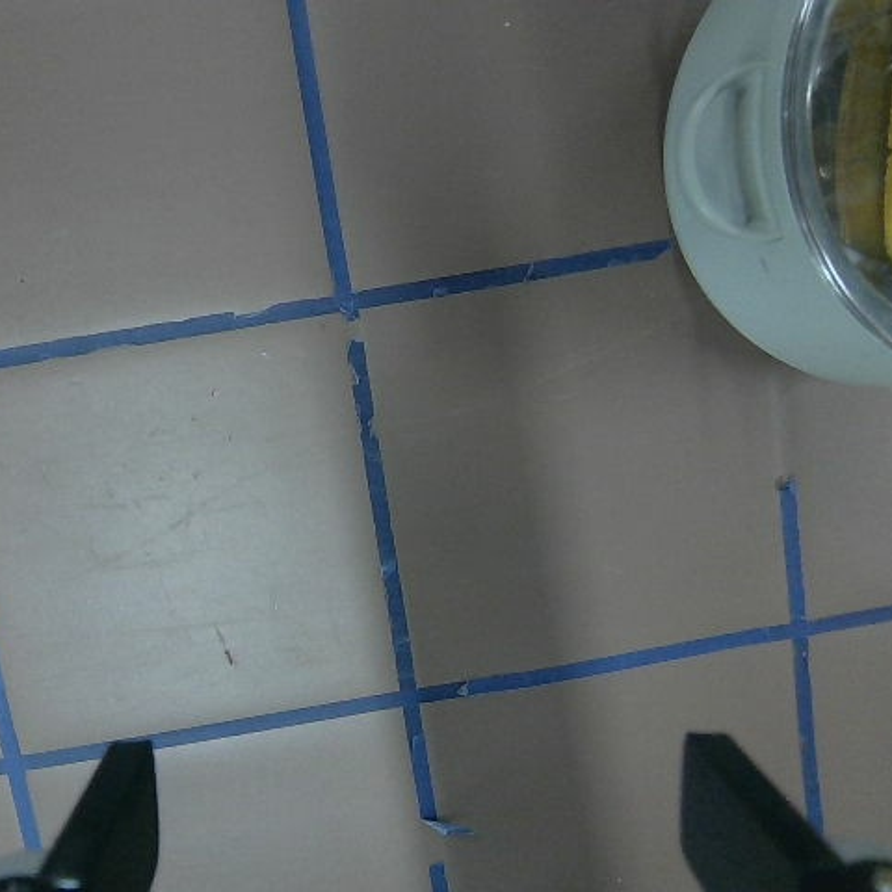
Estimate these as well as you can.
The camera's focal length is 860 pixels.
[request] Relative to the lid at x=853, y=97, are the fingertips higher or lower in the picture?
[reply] In the picture, the fingertips appear lower than the lid at x=853, y=97.
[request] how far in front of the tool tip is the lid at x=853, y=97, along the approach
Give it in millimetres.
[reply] 266 mm from the fingertips.
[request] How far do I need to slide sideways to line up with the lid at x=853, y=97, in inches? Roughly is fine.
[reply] That's 9 in to the right.
